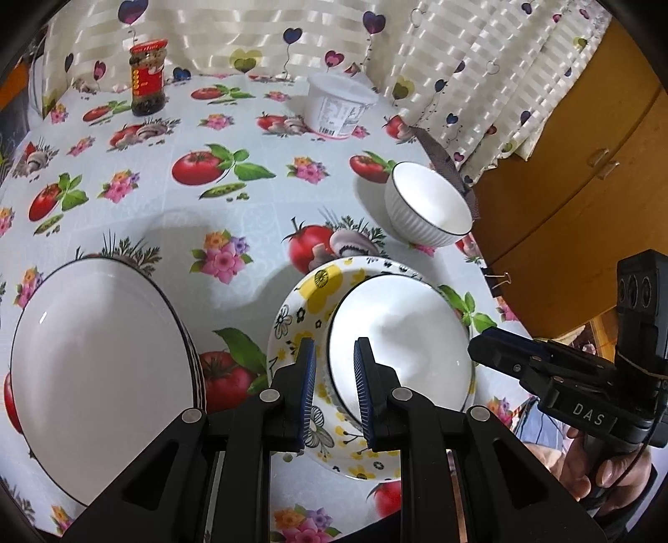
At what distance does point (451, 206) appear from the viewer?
1.023 ft

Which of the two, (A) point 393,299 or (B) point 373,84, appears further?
(B) point 373,84

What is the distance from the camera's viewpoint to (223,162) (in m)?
0.275

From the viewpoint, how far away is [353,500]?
153 mm

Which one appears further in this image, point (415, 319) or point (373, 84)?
point (373, 84)

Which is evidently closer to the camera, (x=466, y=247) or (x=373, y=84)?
(x=466, y=247)

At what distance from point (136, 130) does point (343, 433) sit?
475mm

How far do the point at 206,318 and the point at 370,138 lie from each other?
0.408 meters

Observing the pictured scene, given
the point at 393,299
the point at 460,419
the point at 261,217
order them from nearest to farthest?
the point at 460,419
the point at 393,299
the point at 261,217

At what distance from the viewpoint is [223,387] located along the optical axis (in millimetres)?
172

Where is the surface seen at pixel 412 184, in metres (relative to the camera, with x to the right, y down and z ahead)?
(0.107, -0.127, 0.314)

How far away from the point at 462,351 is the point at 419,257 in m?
0.159

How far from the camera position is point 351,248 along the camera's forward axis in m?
0.275

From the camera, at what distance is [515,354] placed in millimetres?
124

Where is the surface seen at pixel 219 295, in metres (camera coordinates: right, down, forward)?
(-0.096, 0.013, 0.204)

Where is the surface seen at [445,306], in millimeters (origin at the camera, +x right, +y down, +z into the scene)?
(85, 20, 179)

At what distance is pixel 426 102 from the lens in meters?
0.565

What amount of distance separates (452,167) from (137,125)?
0.854 meters

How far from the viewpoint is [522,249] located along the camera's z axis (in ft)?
2.581

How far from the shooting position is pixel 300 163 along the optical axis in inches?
12.55

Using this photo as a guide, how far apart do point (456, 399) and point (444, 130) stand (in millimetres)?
915

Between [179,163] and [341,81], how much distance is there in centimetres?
28.1

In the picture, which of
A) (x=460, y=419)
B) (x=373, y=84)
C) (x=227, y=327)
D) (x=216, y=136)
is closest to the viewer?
(x=460, y=419)
